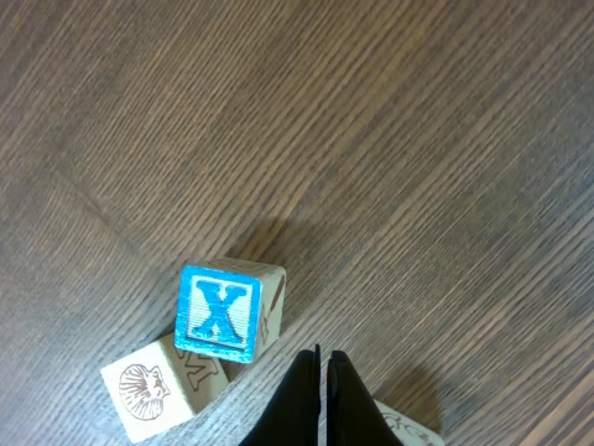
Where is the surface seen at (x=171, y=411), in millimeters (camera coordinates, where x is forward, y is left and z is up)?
(144, 44, -67)

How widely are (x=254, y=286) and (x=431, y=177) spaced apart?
0.251ft

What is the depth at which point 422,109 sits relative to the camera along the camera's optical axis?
0.15 m

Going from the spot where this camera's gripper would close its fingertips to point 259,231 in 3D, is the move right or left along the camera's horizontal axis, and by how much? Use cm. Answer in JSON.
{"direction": "left", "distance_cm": 2.1}

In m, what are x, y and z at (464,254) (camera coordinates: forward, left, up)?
(0.146, -0.063, -0.012)

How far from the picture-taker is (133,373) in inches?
5.83

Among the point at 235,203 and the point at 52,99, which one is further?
the point at 52,99

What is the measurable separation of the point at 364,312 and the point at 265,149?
0.251 ft

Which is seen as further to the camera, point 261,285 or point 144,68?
point 144,68

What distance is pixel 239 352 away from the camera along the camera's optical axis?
0.14 meters

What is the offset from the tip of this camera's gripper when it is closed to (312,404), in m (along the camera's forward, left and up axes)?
(-0.027, 0.003, 0.004)

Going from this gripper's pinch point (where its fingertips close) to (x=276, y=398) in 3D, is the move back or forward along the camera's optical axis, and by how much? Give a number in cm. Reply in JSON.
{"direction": "back", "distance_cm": 2.5}

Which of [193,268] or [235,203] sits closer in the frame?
[193,268]

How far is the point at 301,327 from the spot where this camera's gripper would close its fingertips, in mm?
69

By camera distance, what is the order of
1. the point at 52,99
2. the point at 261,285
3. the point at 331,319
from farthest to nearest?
the point at 52,99 > the point at 331,319 > the point at 261,285

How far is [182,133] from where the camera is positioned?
17.5cm

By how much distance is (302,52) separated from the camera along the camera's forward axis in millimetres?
160

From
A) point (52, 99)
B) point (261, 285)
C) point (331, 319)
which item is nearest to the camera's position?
point (261, 285)

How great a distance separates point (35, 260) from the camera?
0.642 feet

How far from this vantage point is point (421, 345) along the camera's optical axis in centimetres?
15.1

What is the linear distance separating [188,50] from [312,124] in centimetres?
6.4

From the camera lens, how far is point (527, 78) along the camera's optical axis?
0.456 feet

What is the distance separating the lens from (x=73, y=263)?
0.624ft

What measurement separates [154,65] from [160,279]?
0.09 metres

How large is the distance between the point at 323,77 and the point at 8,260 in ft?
0.56

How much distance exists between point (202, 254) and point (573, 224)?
144mm

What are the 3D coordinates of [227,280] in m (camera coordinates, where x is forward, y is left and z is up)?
(0.138, 0.023, -0.019)
